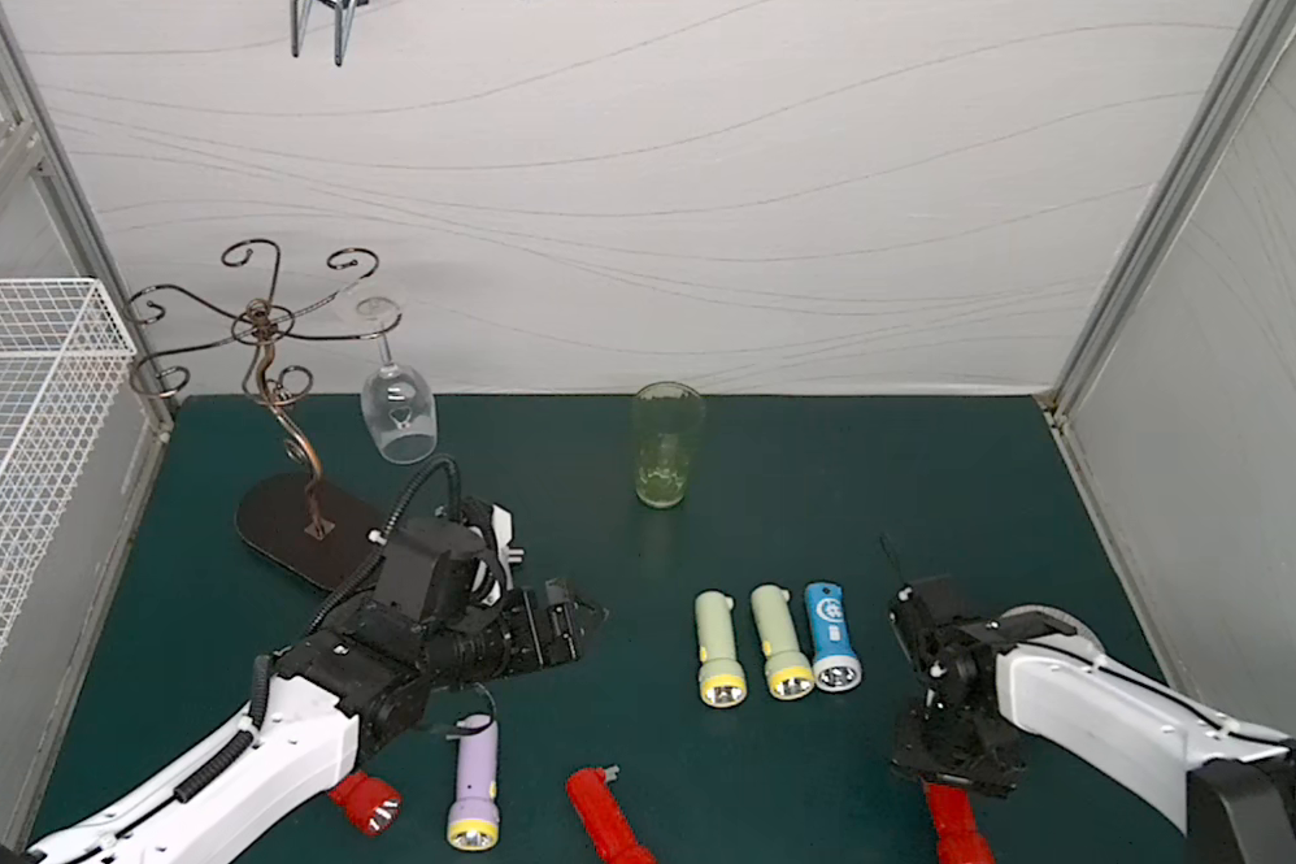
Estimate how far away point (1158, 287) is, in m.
1.10
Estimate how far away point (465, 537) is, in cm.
67.3
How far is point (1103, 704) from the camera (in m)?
0.57
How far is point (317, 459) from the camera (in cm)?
97.8
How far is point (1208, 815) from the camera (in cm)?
46.6
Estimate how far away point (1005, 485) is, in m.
1.16
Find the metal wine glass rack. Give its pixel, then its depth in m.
(261, 326), 0.859 m
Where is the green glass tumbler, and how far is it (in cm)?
(669, 425), 108.0 cm
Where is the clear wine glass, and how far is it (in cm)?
(400, 402), 91.5 cm
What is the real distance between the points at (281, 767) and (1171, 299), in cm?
105.6
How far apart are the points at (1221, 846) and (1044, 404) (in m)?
0.91
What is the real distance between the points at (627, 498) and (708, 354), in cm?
22.7
